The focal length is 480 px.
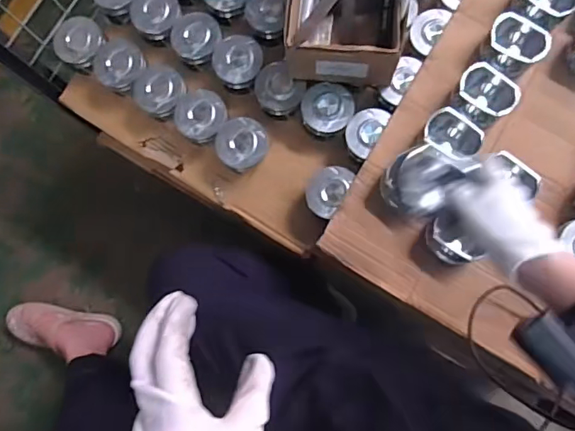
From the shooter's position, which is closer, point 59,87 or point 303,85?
point 303,85

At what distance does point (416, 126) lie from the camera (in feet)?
2.19

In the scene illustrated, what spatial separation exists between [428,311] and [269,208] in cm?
26.8

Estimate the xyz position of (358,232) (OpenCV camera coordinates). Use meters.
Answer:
(0.095, 0.023, 0.656)

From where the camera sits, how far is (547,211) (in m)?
0.67

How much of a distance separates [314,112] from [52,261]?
75.2cm

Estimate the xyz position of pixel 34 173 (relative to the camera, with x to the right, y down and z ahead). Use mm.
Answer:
(-596, -99, 1125)

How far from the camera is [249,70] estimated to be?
0.71 metres

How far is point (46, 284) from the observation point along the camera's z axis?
3.587 feet

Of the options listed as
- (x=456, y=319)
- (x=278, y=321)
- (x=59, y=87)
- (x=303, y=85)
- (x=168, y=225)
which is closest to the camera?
(x=278, y=321)

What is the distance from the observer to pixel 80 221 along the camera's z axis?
3.617 feet

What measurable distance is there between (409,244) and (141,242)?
648 mm

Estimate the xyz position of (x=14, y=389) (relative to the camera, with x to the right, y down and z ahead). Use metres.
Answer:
(-0.603, 0.384, 1.057)

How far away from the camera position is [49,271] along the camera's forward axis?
1102mm

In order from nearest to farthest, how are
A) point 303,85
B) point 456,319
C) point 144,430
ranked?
point 144,430 < point 456,319 < point 303,85

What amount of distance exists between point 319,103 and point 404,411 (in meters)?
0.43

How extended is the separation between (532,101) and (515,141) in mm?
63

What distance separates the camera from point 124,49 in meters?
0.71

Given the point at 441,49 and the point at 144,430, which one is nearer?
the point at 144,430

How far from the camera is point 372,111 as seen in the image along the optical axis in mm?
686

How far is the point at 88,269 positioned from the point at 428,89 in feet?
2.70

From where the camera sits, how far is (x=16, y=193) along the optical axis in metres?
1.13

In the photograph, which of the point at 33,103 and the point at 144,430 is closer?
the point at 144,430
